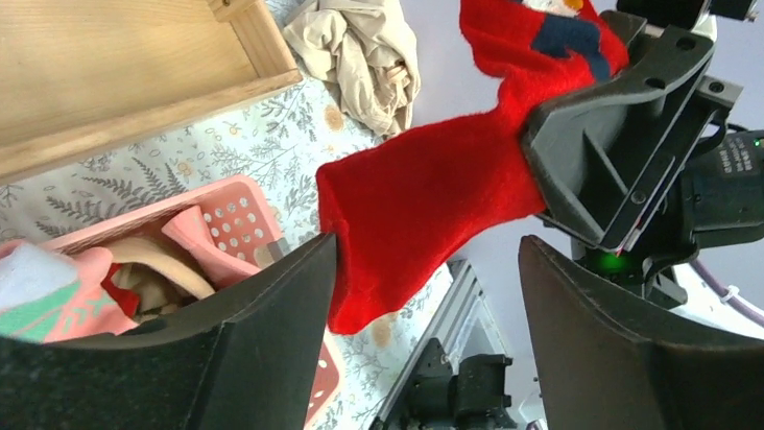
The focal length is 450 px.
- Gripper needs to go left or right to reach the basket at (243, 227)?
a: right
b: left
- b: left
- What's the remaining forward stroke to the basket?
a: 5.6 inches
b: 20.8 inches
c: 40.4 inches
d: 10.8 inches
- a: 5.6 inches
- By how much should the gripper move forward to bring its tips level with the red sock at (422, 190)?
a: 1.4 inches
b: 0.7 inches
c: 0.3 inches
- c: 0.3 inches
